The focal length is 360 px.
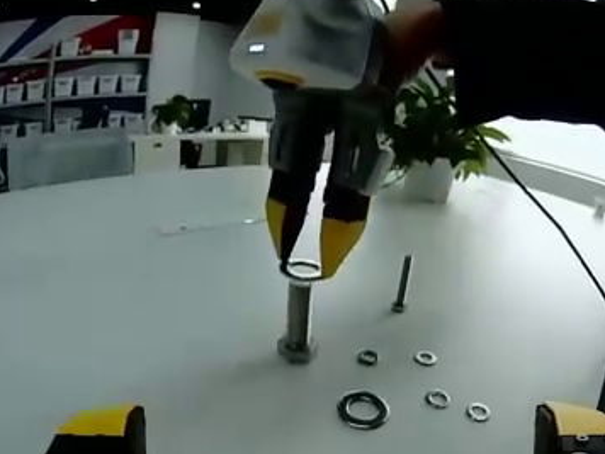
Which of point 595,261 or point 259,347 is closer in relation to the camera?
point 259,347

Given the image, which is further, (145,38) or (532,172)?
(145,38)

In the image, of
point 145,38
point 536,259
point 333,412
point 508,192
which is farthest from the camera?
point 145,38

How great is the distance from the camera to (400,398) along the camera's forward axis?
0.780 feet

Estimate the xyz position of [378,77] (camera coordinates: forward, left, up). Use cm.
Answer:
(20.1, -4.4, 9.1)

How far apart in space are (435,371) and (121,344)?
27.1cm

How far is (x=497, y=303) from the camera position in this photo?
395mm

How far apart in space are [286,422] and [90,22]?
5.953 meters

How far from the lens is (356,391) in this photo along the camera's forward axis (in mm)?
245

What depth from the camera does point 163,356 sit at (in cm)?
26.5

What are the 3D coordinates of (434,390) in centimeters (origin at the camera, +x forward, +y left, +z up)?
(24.5, -10.1, -12.6)

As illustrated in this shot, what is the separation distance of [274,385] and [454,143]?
0.820m

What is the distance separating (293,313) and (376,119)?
6.08 inches

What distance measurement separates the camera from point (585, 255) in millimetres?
629

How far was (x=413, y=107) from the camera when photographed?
3.034ft

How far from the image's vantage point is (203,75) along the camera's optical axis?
5.587 metres

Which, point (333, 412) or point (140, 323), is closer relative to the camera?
point (333, 412)

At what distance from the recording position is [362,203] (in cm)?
22.7

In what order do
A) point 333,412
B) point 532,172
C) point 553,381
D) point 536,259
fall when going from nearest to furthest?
point 333,412, point 553,381, point 536,259, point 532,172

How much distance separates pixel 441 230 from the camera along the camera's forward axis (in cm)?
69.0

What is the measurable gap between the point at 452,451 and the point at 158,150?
9.938 feet

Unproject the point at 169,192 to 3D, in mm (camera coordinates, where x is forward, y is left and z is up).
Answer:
(831, 324, 86)
